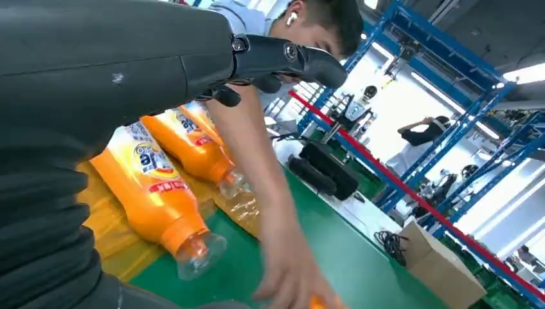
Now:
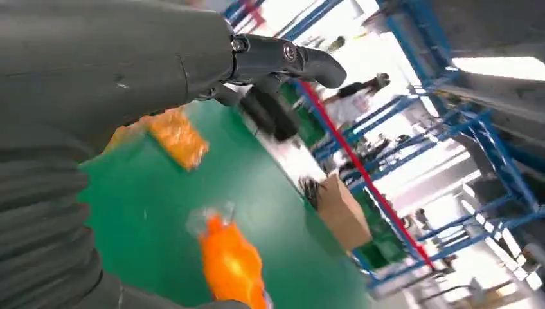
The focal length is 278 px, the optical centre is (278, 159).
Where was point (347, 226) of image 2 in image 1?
[449, 280]
